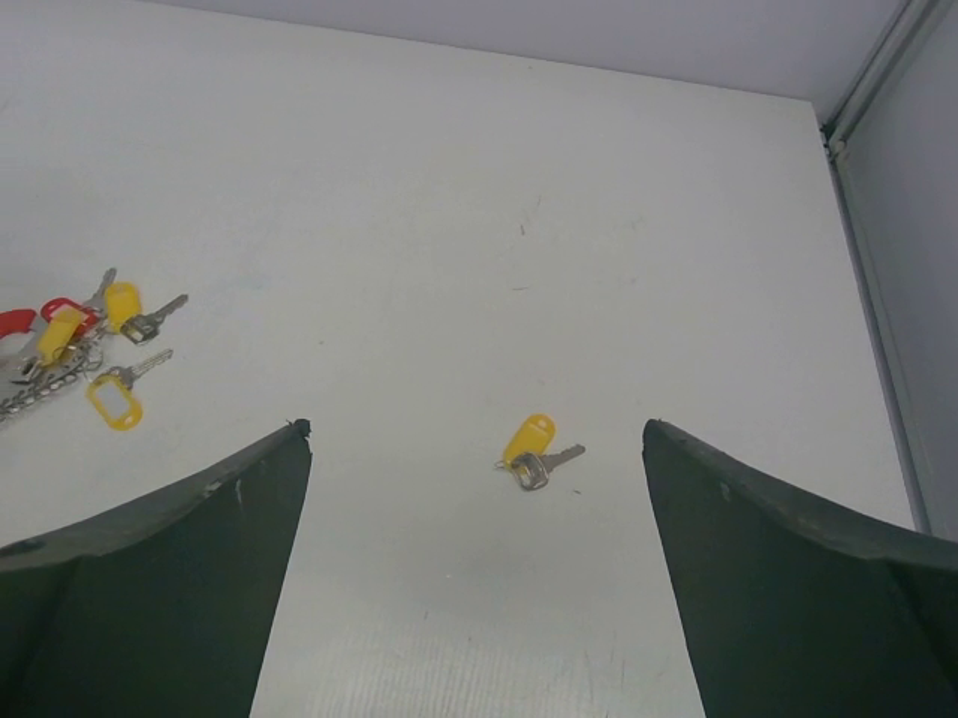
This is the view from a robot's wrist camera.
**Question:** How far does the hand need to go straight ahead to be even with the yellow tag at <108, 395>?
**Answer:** 153 millimetres

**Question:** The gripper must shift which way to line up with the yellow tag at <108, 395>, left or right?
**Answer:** Left

